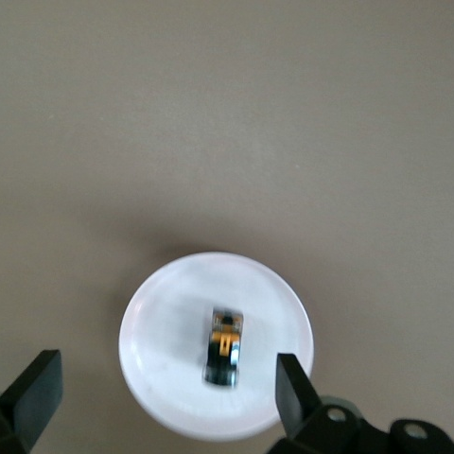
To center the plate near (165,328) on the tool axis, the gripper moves 0.7 inches left and 2.4 inches down.
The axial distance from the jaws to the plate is 7.4 inches.
